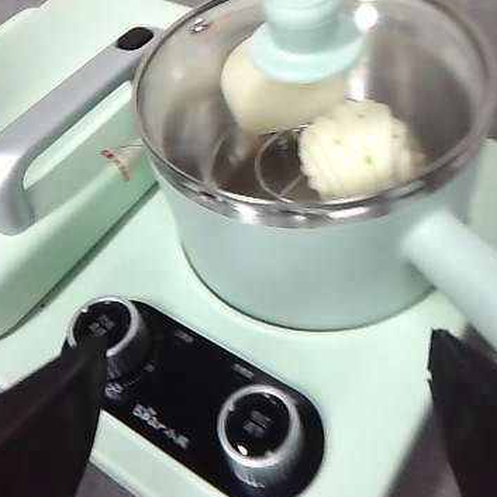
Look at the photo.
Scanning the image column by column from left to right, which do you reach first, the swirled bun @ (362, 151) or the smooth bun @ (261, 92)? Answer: the smooth bun
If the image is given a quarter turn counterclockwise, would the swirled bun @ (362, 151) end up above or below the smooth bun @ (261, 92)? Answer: above
